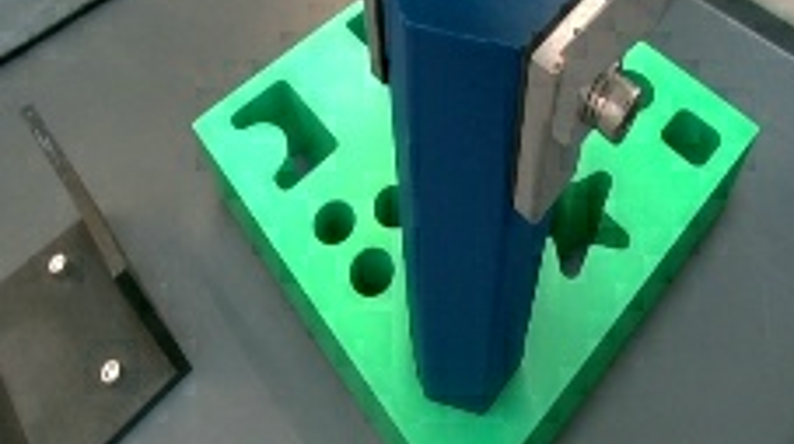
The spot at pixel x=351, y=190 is 49 mm above the table.
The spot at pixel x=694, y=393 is 0 mm above the table.
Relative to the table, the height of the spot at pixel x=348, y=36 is 49 mm.
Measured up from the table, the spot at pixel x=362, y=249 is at 49 mm.
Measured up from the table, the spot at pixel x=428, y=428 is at 48 mm.
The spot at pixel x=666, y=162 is 49 mm above the table.
